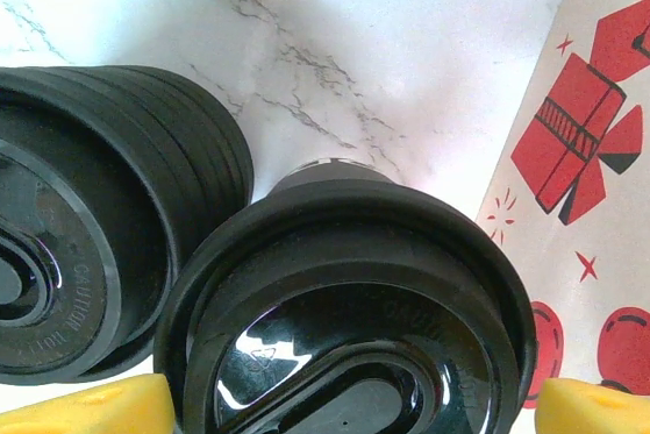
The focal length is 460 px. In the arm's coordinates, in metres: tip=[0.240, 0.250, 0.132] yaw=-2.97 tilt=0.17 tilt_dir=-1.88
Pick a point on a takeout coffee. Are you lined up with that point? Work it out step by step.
Takeout coffee: pixel (352, 336)
Where the gripper would land: (355, 399)
Error right in the picture ≈ -0.001 m
Error up in the picture ≈ 0.018 m
Picture right, in the arm's axes = (cos(yaw), sin(yaw)) = (cos(-2.97), sin(-2.97)) = (-0.985, -0.171)
Picture up, in the arm's axes = (-sin(yaw), cos(yaw)) = (0.171, -0.985)
Move = error right · picture right + error up · picture up = -0.001 · (-0.985, -0.171) + 0.018 · (0.171, -0.985) = (0.004, -0.018) m
Target = tip + move = (0.240, 0.250) + (0.004, -0.018) = (0.244, 0.232) m
Distance to move = √(0.004² + (-0.018)²) = 0.018 m
Lined up (within 0.02 m)? 0.018 < 0.02, so yes
